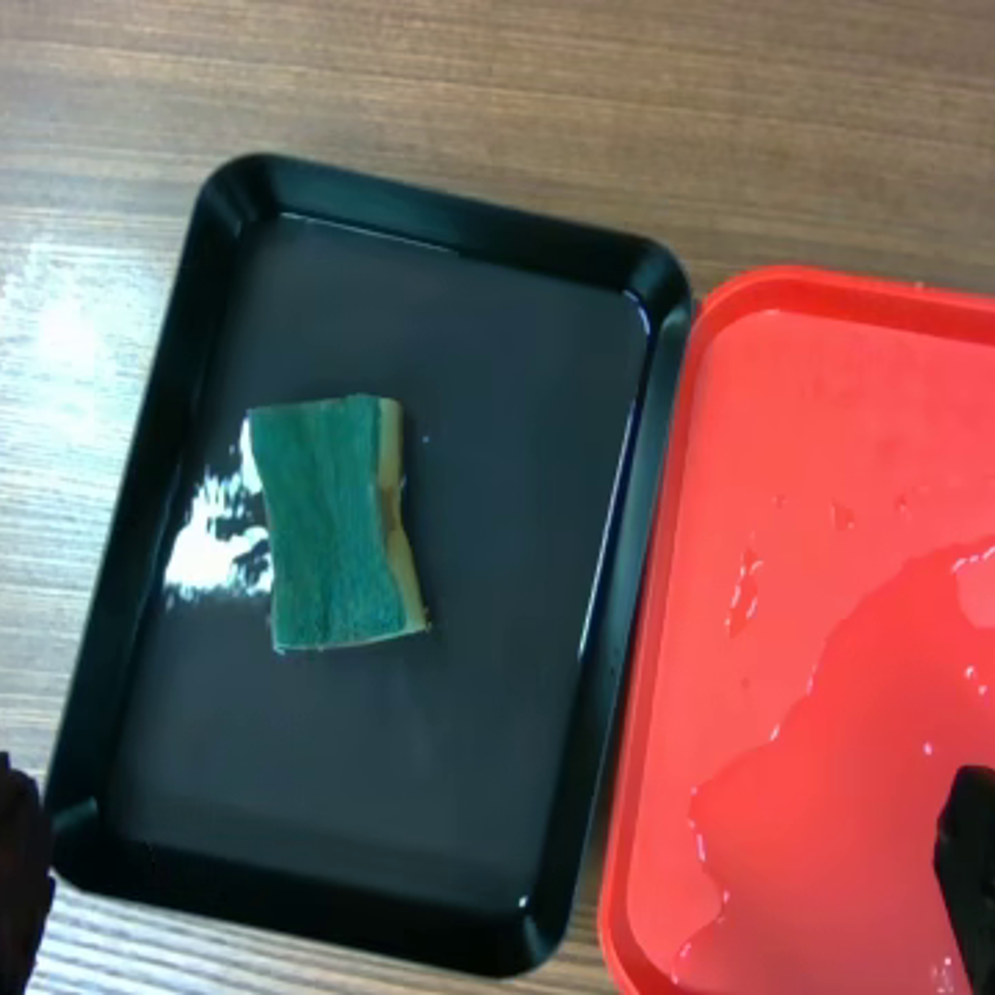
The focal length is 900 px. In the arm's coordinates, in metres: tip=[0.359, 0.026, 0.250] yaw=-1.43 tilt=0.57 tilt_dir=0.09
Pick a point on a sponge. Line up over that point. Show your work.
Sponge: pixel (346, 603)
Where the gripper would land: (469, 657)
Error right in the picture ≈ -0.045 m
Error up in the picture ≈ 0.020 m
Picture right, in the arm's axes = (cos(yaw), sin(yaw)) = (cos(-1.43), sin(-1.43)) = (0.140, -0.990)
Picture up, in the arm's axes = (-sin(yaw), cos(yaw)) = (0.990, 0.140)
Move = error right * picture right + error up * picture up = -0.045 * (0.140, -0.990) + 0.020 * (0.990, 0.140) = (0.014, 0.047) m
Goal = tip + move = (0.359, 0.026) + (0.014, 0.047) = (0.373, 0.073) m
Length of the move = sqrt(0.014^2 + 0.047^2) = 0.049 m
Already lined up (within 0.02 m)? 0.049 >= 0.02, so no
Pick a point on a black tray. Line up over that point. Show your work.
Black tray: pixel (335, 797)
Where the gripper would land: (469, 657)
Error right in the picture ≈ -0.051 m
Error up in the picture ≈ -0.053 m
Picture right, in the arm's axes = (cos(yaw), sin(yaw)) = (cos(-1.43), sin(-1.43)) = (0.140, -0.990)
Picture up, in the arm's axes = (-sin(yaw), cos(yaw)) = (0.990, 0.140)
Move = error right * picture right + error up * picture up = -0.051 * (0.140, -0.990) + (-0.053) * (0.990, 0.140) = (-0.060, 0.043) m
Goal = tip + move = (0.359, 0.026) + (-0.060, 0.043) = (0.299, 0.069) m
Length of the move = sqrt((-0.060)^2 + 0.043^2) = 0.074 m
Already lined up (within 0.02 m)? 0.074 >= 0.02, so no
